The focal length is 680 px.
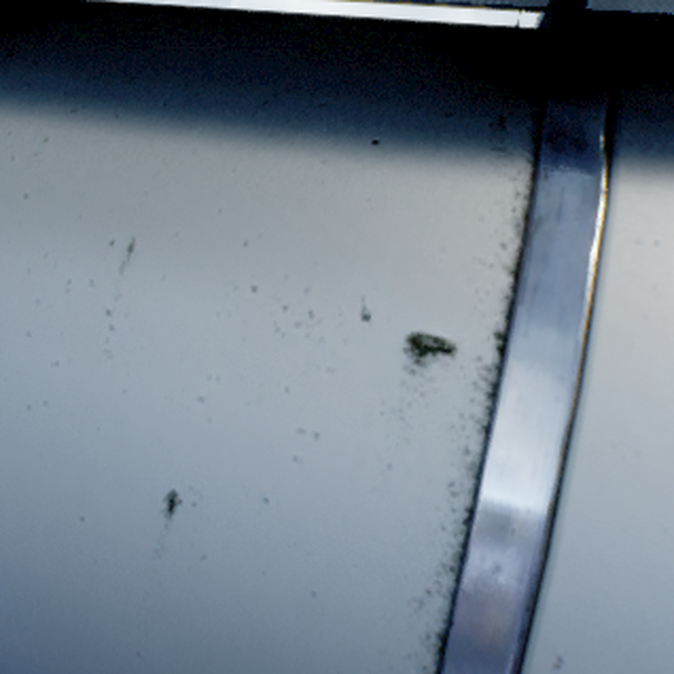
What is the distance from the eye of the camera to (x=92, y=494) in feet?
4.65

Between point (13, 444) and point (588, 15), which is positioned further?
point (588, 15)

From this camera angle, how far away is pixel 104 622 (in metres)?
1.46

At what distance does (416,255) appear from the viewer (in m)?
1.38

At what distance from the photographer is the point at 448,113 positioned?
4.93 feet

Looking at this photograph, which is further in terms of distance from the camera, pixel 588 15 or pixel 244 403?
pixel 588 15

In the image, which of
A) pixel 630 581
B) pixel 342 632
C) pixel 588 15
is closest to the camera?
pixel 630 581

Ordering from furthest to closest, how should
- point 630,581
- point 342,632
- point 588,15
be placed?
point 588,15 > point 342,632 > point 630,581

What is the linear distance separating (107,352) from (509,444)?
2.68 ft

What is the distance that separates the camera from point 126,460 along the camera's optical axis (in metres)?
1.40

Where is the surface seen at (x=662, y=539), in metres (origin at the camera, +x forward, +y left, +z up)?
(1.28, -0.53, -0.34)

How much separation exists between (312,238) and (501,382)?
0.45m

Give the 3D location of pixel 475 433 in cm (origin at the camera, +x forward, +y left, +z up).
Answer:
(132, -24, -17)

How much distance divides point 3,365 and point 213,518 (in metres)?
0.58

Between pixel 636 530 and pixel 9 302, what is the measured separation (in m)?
1.31

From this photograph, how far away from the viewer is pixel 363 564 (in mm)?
1347

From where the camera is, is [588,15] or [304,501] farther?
[588,15]

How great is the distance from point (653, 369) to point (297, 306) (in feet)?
2.08

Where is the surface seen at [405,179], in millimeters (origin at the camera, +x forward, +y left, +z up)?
(1416, -129, 325)

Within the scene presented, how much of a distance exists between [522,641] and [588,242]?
2.40 feet

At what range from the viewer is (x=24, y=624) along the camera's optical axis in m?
1.50

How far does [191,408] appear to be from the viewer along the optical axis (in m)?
1.38

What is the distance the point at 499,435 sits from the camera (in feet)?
4.31
